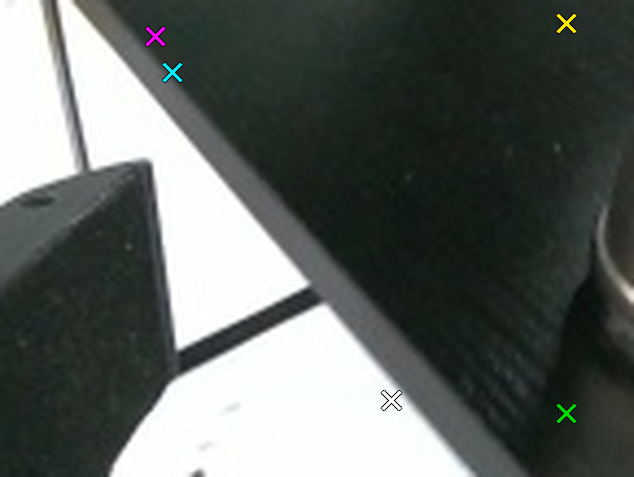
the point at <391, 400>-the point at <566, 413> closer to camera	the point at <566, 413>
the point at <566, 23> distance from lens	25.0 cm
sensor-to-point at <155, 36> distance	24.7 cm
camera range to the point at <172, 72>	23.6 cm
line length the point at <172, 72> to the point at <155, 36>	1.6 cm
